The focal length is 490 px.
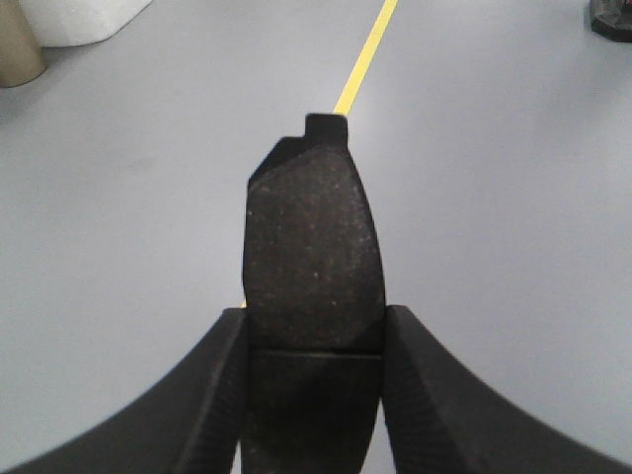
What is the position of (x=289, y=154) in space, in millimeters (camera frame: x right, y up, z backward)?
(-6, 16, -119)

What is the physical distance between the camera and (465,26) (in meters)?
2.042

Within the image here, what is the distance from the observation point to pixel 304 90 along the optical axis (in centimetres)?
186.0

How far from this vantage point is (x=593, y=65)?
5.808ft

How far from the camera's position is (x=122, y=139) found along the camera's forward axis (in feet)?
5.863

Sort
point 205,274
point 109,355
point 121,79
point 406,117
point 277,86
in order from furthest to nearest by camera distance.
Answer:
point 121,79
point 277,86
point 406,117
point 205,274
point 109,355

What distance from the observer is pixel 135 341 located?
1.236 m

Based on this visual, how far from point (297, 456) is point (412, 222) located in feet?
4.246

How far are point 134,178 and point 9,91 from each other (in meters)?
0.966

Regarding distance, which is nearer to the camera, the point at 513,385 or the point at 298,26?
the point at 513,385

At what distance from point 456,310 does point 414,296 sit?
0.107 m

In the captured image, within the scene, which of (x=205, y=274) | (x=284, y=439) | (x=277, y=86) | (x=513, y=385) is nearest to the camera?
(x=284, y=439)

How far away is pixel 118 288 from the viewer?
4.423 feet

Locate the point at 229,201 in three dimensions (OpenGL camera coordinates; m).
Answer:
(-0.270, 0.061, -1.518)

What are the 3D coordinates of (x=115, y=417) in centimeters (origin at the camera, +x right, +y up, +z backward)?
(-3.3, -3.2, -7.9)

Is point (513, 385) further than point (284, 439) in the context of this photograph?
Yes

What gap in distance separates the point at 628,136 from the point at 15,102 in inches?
90.59

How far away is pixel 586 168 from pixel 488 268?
0.486m

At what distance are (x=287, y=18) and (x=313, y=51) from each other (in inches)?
13.15

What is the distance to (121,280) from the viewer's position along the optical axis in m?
1.365

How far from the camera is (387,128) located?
166.3 cm

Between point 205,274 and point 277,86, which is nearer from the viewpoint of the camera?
point 205,274

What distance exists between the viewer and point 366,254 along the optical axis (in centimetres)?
11.7
